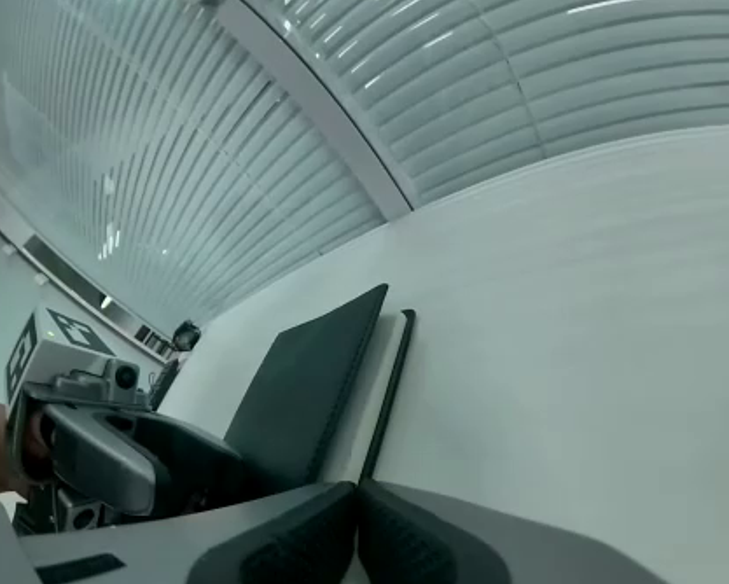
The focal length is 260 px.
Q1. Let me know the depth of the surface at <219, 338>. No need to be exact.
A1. 0.48 m

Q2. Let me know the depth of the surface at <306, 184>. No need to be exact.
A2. 0.36 m

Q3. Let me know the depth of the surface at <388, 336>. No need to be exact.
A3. 0.19 m

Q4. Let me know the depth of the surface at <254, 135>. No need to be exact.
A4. 0.32 m

